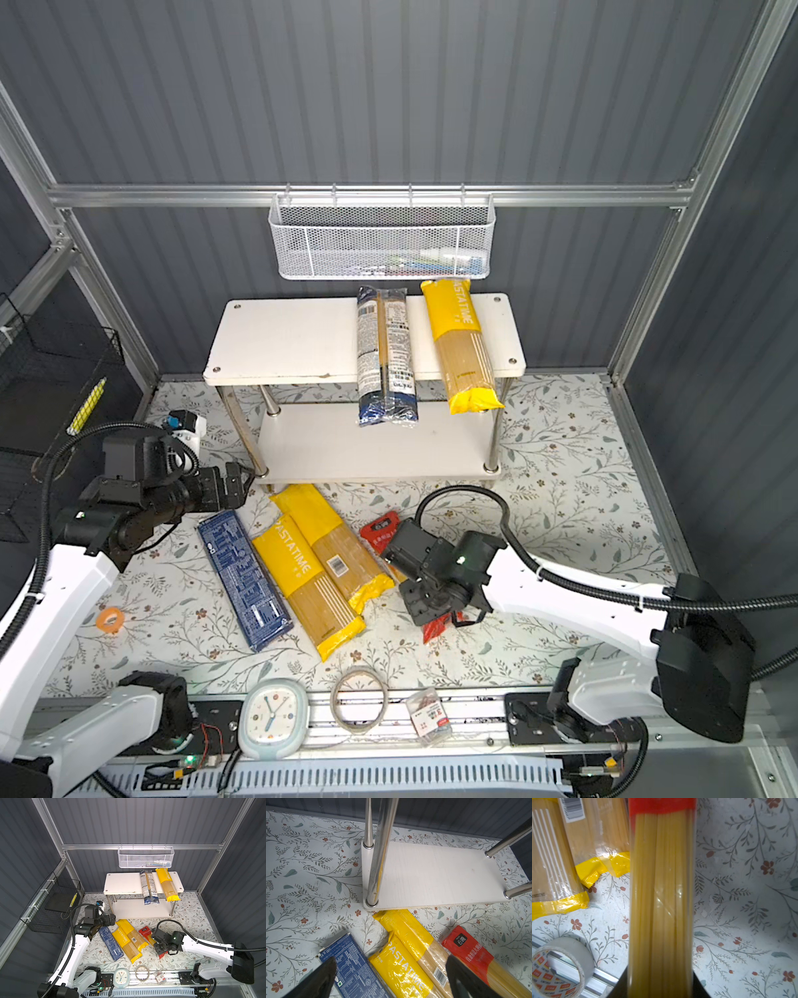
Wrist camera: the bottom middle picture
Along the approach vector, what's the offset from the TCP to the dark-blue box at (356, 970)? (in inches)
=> roughly 3 in
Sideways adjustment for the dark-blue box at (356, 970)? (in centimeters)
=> left: 7 cm
